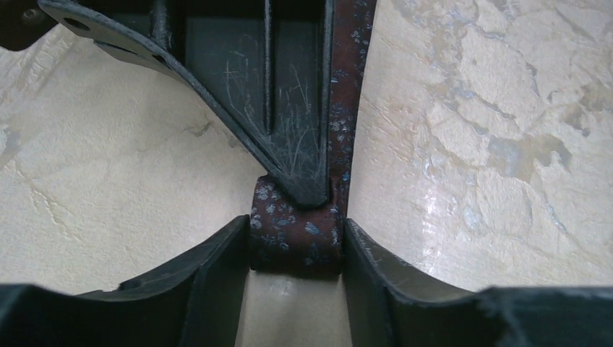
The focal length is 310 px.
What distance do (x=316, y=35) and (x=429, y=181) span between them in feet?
0.32

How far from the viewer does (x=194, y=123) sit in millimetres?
176

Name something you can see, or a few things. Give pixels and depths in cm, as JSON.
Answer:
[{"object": "small roll", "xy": [296, 242], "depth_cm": 12.5}]

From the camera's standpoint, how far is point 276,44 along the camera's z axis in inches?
4.71

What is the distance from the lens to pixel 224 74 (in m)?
0.12

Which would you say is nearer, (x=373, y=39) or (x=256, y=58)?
(x=256, y=58)

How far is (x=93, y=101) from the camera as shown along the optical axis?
0.590ft

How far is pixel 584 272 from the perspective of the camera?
0.494 ft

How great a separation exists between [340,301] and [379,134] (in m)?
0.09

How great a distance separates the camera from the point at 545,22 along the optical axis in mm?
214

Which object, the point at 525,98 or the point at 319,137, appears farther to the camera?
the point at 525,98

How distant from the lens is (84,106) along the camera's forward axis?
0.586 feet

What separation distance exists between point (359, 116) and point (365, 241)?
9.2cm

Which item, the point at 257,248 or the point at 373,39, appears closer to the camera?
the point at 257,248

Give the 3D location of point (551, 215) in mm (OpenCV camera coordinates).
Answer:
(126, 21, 161)

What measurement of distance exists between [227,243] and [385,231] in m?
0.08

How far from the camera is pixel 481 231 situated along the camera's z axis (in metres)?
0.16

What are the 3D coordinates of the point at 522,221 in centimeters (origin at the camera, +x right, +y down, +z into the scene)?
(10.9, 2.4, 15.9)
